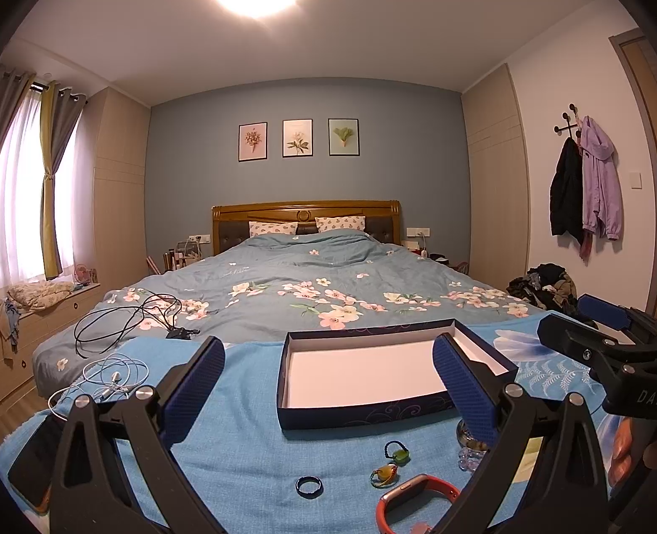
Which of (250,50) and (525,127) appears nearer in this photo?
(525,127)

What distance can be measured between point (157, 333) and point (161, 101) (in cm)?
293.3

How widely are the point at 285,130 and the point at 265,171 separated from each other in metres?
0.456

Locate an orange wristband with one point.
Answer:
(414, 503)

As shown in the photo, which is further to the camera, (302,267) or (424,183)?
(424,183)

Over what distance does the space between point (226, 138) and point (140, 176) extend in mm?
1097

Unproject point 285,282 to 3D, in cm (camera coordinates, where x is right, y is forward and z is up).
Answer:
(-16.3, 98.1, -5.8)

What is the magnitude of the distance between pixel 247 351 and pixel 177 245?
251.4 cm

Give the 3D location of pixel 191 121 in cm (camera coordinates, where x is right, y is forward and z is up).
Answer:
(-149.0, 220.4, 157.2)

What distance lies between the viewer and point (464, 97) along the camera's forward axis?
2.147 m

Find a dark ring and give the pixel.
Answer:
(309, 485)

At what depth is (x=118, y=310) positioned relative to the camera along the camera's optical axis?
708 millimetres

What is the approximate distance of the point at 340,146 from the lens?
7.616 ft

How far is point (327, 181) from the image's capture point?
238.2 centimetres

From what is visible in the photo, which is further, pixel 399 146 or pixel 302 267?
pixel 399 146

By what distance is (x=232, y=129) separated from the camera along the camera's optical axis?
2250 millimetres

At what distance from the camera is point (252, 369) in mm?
344

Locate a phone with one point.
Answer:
(31, 463)

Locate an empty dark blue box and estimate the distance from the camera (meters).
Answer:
(359, 406), 0.233 meters

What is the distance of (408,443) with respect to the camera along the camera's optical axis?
204 mm

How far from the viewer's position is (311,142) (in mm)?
2307
